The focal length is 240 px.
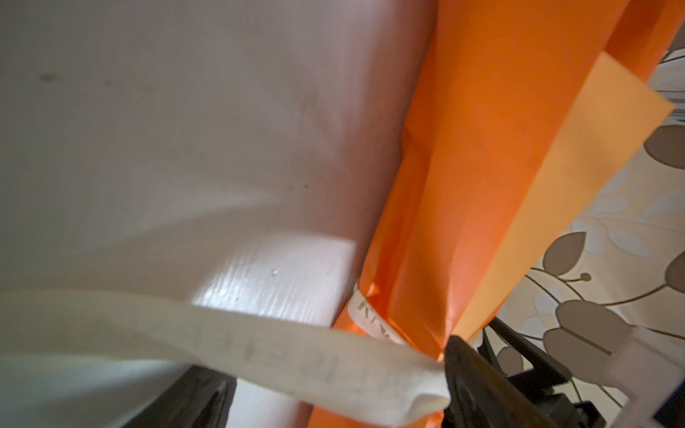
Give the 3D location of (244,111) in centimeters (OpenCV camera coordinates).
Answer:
(-2.9, -2.9, 7.2)

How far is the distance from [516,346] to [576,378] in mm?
466

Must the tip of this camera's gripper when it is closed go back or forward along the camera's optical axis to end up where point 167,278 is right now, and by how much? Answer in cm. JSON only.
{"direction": "back", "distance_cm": 2.0}

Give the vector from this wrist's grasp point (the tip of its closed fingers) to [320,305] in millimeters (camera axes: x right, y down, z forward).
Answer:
(-10, -5, 34)

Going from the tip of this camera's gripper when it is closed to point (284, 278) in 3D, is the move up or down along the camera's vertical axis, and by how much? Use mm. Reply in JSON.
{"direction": "up", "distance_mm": 25}

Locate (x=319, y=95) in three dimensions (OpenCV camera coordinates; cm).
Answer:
(-0.8, -3.9, 8.5)

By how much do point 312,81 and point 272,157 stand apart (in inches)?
1.09

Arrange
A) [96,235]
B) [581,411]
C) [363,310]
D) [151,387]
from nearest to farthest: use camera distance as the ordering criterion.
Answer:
1. [96,235]
2. [151,387]
3. [363,310]
4. [581,411]

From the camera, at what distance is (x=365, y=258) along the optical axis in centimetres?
14.2

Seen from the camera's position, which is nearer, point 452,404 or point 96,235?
point 96,235

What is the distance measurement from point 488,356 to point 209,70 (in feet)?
1.033

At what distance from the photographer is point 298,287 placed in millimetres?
111

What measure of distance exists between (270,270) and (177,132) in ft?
0.184

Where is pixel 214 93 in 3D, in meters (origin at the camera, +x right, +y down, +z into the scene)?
(-0.035, -0.031, 0.066)

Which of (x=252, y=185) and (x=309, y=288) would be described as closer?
(x=252, y=185)

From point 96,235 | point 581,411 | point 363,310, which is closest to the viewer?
point 96,235

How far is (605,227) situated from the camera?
51.2 cm

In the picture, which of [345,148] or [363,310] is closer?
[345,148]

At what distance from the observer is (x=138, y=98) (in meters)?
0.057

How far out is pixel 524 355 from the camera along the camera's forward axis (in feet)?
0.731

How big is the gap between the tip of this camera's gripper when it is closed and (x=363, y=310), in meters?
0.046

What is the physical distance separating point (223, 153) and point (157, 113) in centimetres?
1.8

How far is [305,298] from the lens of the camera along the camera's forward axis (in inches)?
4.62

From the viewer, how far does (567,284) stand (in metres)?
0.533

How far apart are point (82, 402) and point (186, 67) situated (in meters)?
0.094

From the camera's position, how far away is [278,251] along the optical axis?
0.097 metres

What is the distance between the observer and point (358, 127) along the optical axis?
0.338 ft
